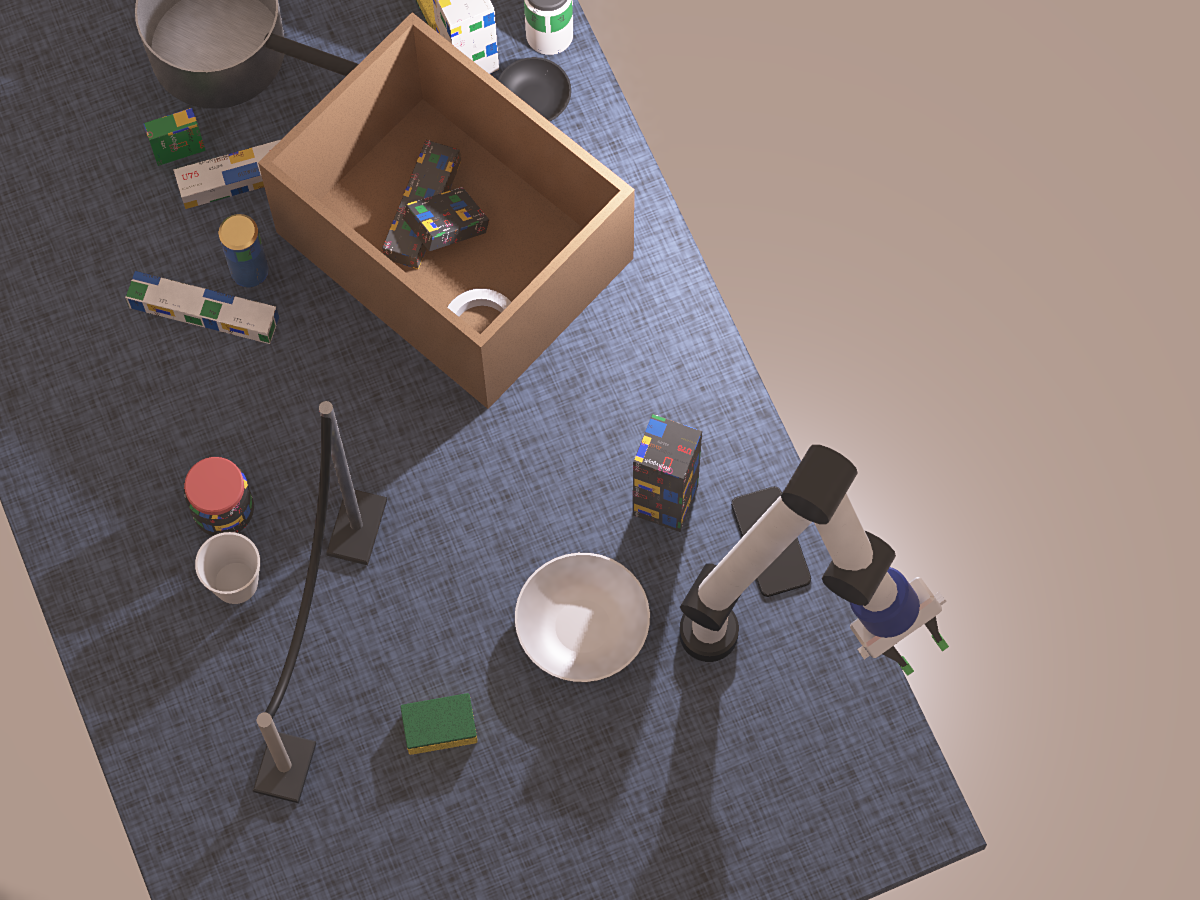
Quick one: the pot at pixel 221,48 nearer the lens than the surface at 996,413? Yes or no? yes
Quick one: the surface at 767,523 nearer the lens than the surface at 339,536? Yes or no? yes
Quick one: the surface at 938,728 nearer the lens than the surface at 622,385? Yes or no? no
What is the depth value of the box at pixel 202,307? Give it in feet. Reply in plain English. The estimated depth of the box at pixel 202,307 from the camera is 12.9 feet.
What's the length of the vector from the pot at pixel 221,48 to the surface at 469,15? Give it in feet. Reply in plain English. distance from the pot at pixel 221,48 to the surface at 469,15 is roughly 1.3 feet
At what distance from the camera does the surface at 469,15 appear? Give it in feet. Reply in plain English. In this image, the depth of the surface at 469,15 is roughly 12.9 feet.
